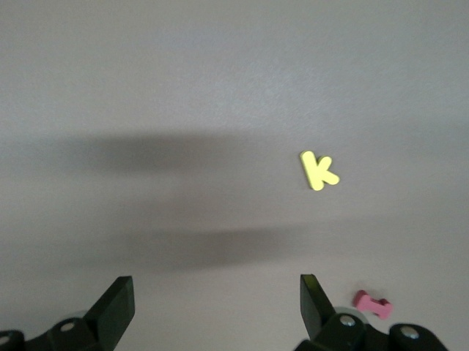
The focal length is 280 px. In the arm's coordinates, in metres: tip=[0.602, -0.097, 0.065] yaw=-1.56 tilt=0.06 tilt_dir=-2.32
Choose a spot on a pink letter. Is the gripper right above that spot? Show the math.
Pink letter: at (372, 304)
Where the gripper would land: (218, 233)
Offset right in the image ~ 0.136 m
Offset up in the image ~ -0.068 m
Image right, in the arm's axes = (cos(yaw), sin(yaw)) = (cos(-1.56), sin(-1.56)) = (0.011, -1.000)
Image up, in the arm's axes = (-sin(yaw), cos(yaw)) = (1.000, 0.011)
Move = offset right * image right + offset up * image up = 0.136 * (0.011, -1.000) + (-0.068) * (1.000, 0.011) = (-0.067, -0.137) m
Goal = tip + move = (0.602, -0.097) + (-0.067, -0.137) = (0.535, -0.234) m
Length of the move = sqrt((-0.067)**2 + (-0.137)**2) = 0.153 m
Lined up (within 0.02 m)? 0.153 >= 0.02, so no
